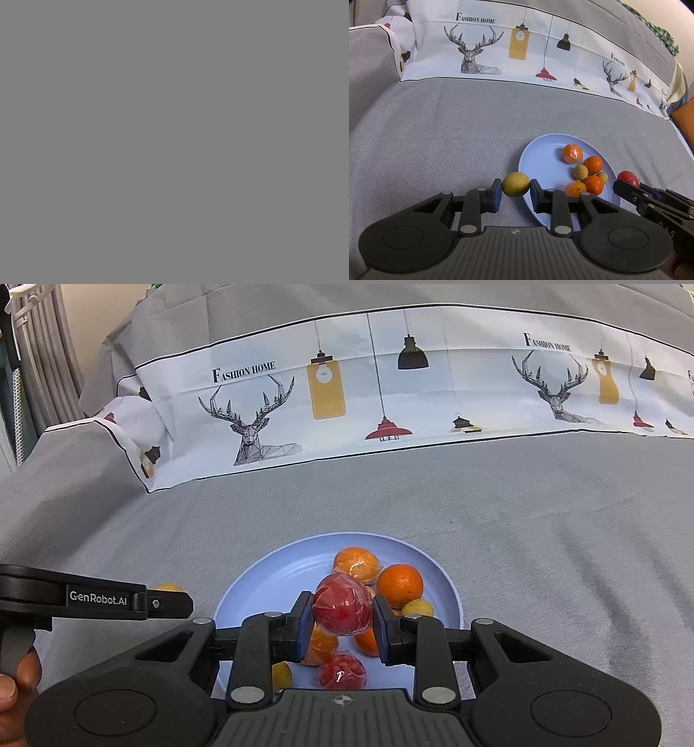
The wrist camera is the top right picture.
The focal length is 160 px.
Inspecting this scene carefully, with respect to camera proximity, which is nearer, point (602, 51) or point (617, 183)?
point (617, 183)

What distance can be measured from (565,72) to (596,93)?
14.3cm

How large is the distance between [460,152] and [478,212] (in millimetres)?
191

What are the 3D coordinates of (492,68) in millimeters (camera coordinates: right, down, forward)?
(-75, -233, 452)

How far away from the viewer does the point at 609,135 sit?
39.1cm

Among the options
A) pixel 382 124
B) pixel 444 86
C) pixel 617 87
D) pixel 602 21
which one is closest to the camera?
pixel 382 124

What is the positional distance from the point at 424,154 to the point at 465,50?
370mm

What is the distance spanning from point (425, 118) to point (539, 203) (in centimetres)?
27.2

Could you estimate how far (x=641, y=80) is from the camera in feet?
2.108

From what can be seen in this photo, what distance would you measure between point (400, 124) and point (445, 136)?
0.336ft

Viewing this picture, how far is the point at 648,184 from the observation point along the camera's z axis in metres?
0.303

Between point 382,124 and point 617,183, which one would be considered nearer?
point 617,183

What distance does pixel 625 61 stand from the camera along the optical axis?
56.1 centimetres

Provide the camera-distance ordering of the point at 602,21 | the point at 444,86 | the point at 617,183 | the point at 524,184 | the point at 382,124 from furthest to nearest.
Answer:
the point at 602,21
the point at 444,86
the point at 382,124
the point at 617,183
the point at 524,184

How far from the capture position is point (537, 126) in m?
0.337

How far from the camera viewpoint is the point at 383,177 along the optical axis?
17.8 cm

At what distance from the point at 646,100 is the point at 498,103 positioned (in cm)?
94.3

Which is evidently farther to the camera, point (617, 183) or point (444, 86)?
point (444, 86)

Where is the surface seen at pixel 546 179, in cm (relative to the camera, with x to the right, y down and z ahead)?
(4.8, 5.8, 25.6)

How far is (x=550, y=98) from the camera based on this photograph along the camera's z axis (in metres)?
0.426

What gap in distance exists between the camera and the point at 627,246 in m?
0.041

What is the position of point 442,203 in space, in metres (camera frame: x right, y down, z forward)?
(-0.042, 0.033, 0.078)

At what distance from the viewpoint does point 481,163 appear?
24.7 cm
